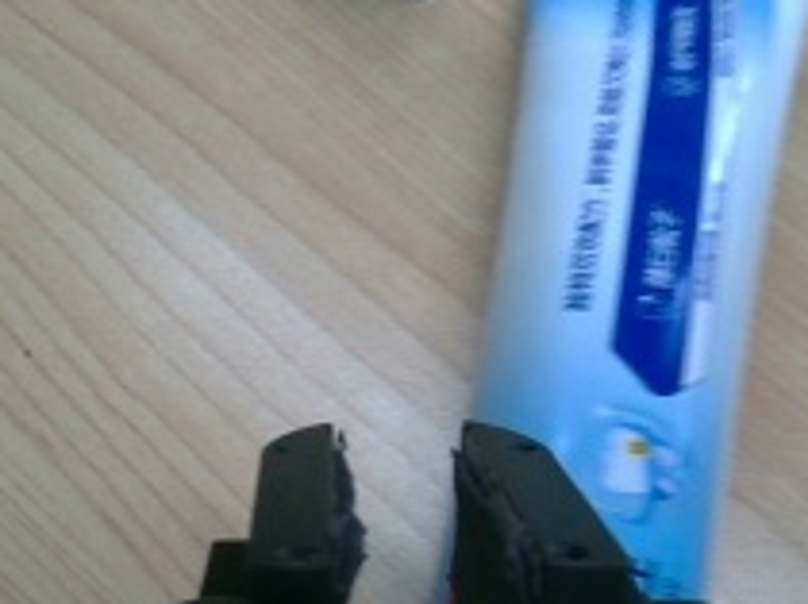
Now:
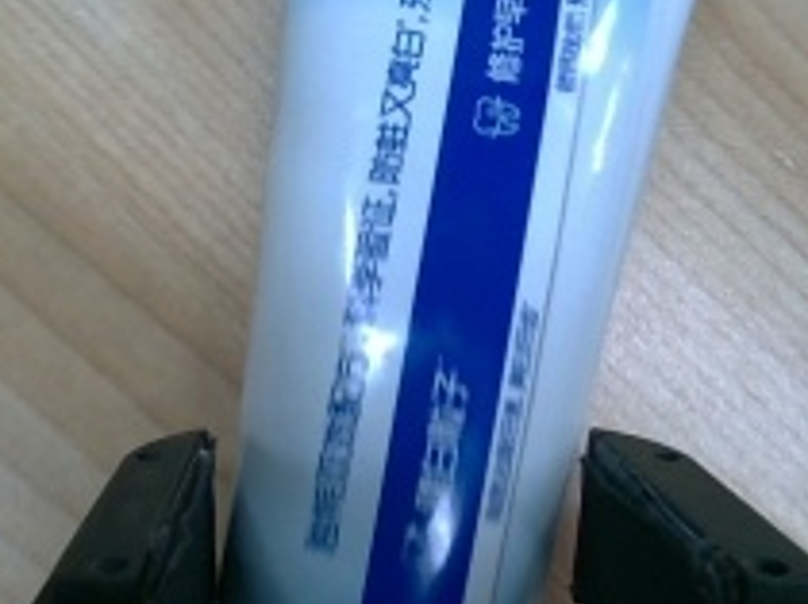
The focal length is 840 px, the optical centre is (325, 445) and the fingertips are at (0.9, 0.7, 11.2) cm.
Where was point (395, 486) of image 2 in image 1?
[631, 272]
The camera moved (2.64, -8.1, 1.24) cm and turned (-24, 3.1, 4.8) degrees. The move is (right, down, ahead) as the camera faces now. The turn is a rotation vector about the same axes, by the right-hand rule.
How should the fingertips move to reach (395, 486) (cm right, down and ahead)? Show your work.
Same point in image 1: (631, 272)
Lens distortion: small
Corrected for the turn = (631, 272) rotated by (24, -3.1, -4.8) degrees = (603, -179)
Shift in y = -179 − 486 = -665 px
Pixels from centre = -179 − 445 = -624 px
Depth = (focal length × move down − pixels from centre × move ahead) / shift = (840 × (-8.1) − (-624) × 1.24) / (-665) = (-6804 − (-773.76)) / (-665) = -6030.24 / (-665) = 9.1 cm
Right of the camera = (x − centre x) × depth / focal length = (395 − 325) × 9.1 / 840 = 0.8 cm
Down from the camera = (y − centre y) × depth / focal length = (486 − 445) × 9.1 / 840 = 0.4 cm
From the fingertips = (right, down, depth) − fingertips = (0.8, 0.4, 9.1) − (0.9, 0.7, 11.2) = (-0.1, -0.3, -2.1) cm
Would the fingertips close on that exact spot? yes
